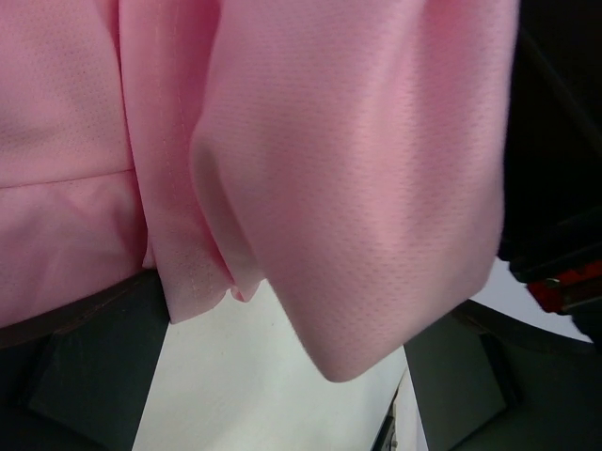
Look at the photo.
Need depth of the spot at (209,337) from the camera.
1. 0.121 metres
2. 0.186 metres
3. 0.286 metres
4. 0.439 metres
2
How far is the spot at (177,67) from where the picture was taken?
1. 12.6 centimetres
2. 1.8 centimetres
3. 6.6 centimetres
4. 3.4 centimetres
1
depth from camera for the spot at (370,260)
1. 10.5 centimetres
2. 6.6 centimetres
2
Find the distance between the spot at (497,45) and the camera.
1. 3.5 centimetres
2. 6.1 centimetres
2
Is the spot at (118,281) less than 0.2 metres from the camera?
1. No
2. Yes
2
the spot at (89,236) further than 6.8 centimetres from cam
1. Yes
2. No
1
